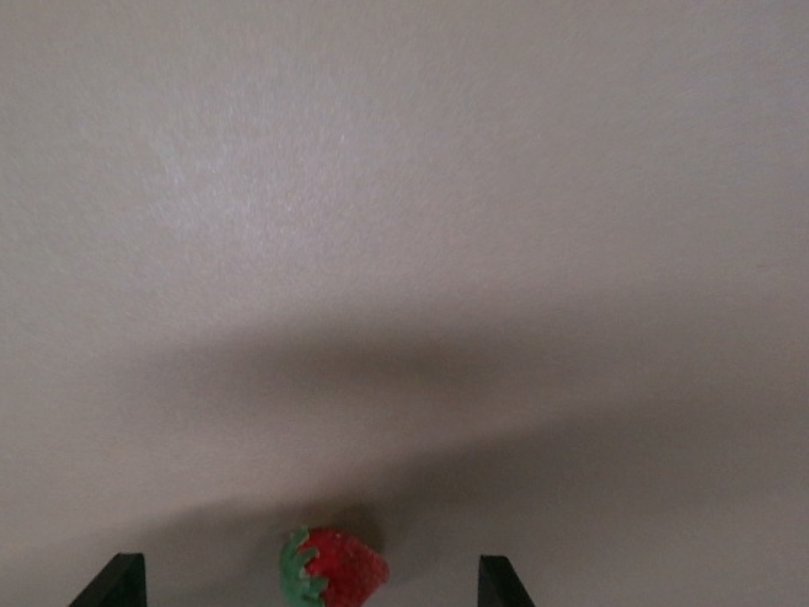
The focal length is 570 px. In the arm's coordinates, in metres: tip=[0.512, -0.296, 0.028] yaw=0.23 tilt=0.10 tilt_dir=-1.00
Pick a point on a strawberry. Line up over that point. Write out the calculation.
Strawberry: pixel (330, 572)
Where the gripper would land: (314, 534)
Gap right in the picture ≈ 0.004 m
Gap up in the picture ≈ -0.009 m
Picture right, in the arm's axes = (cos(yaw), sin(yaw)) = (cos(0.23), sin(0.23)) = (0.974, 0.228)
Picture up, in the arm's axes = (-sin(yaw), cos(yaw)) = (-0.228, 0.974)
Move = gap right * picture right + gap up * picture up = 0.004 * (0.974, 0.228) + (-0.009) * (-0.228, 0.974) = (0.006, -0.008) m
New position = tip + move = (0.512, -0.296) + (0.006, -0.008) = (0.518, -0.304) m
Length of the move = sqrt(0.006^2 + (-0.008)^2) = 0.010 m
Lined up to begin with (within 0.02 m)? 0.010 < 0.02, so yes
